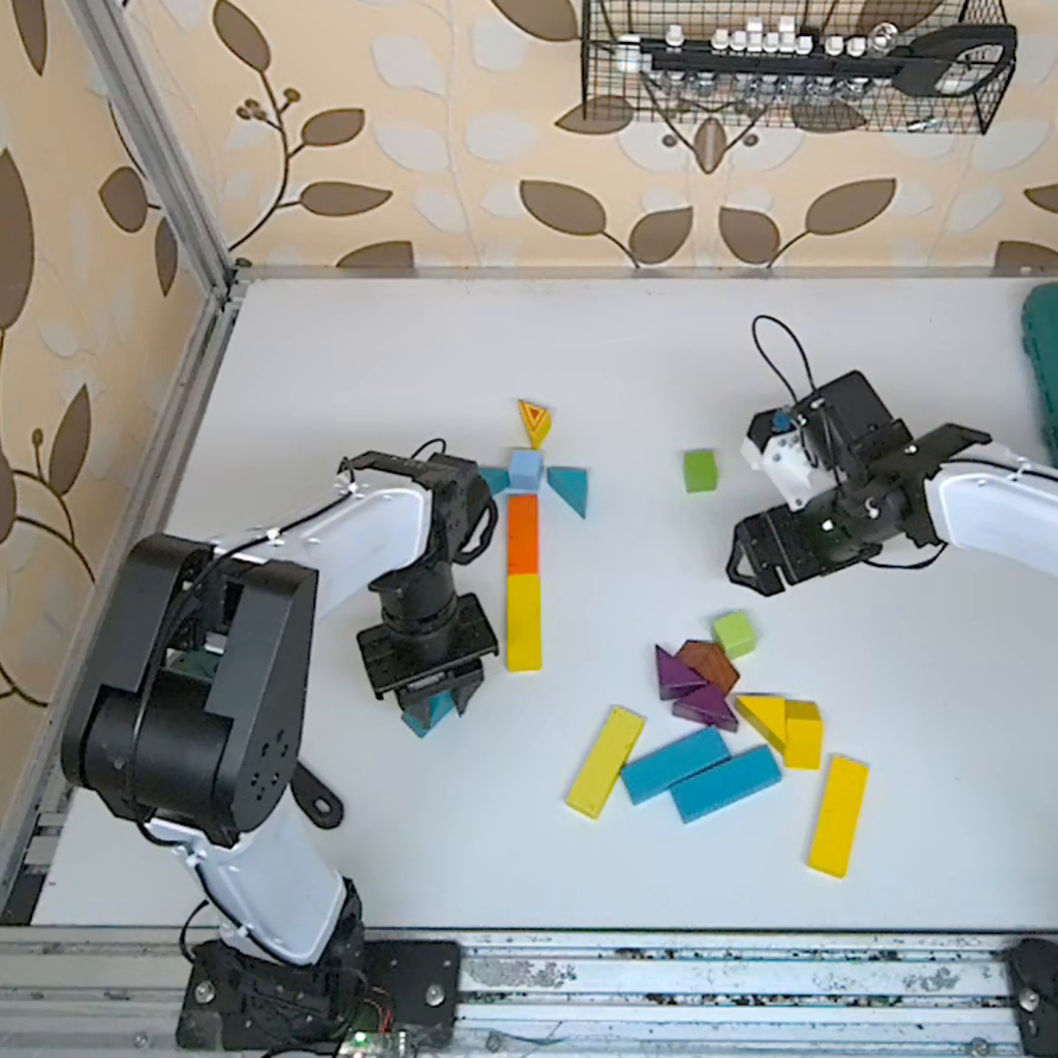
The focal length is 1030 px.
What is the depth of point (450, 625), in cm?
79.4
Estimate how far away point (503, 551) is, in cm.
99.0
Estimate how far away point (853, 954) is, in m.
0.784
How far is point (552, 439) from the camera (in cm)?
108.0
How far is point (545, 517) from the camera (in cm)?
102.8
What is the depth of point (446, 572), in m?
0.768
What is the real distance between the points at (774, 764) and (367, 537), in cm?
43.5
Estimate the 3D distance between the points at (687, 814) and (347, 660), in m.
0.303
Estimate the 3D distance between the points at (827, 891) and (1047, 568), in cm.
37.8
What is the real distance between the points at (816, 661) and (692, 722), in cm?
12.6
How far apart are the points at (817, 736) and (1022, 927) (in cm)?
20.3
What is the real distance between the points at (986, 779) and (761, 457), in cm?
32.7
